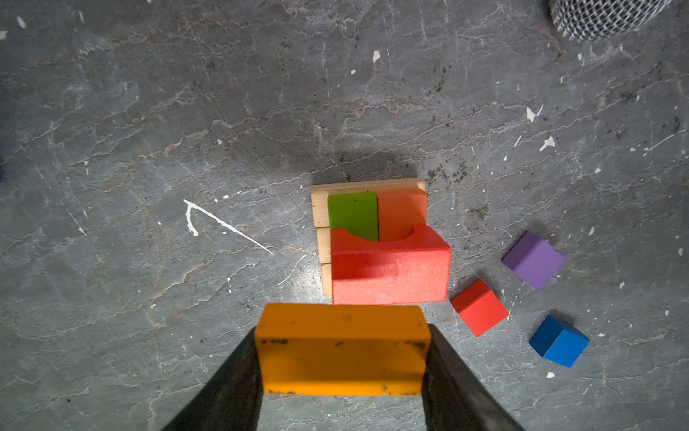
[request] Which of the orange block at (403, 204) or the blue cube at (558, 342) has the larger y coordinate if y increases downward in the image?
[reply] the blue cube
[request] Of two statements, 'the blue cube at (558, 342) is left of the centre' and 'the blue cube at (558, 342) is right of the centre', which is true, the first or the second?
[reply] the second
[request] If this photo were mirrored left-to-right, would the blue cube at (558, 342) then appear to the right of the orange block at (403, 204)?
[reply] no
